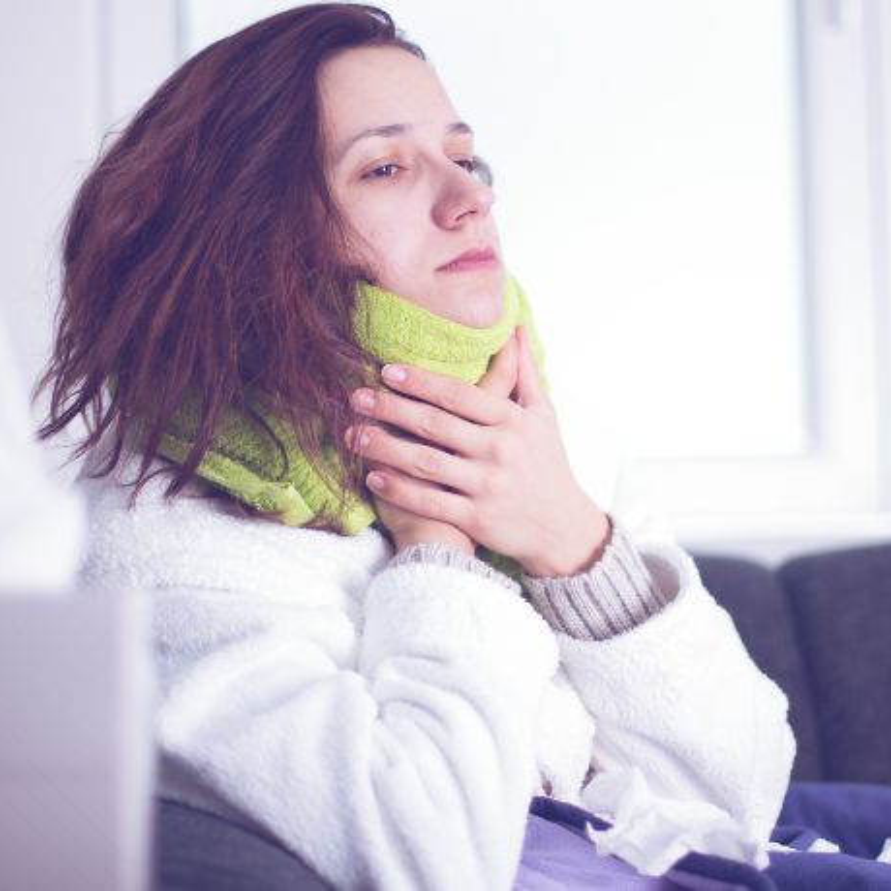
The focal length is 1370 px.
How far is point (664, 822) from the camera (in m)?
0.935
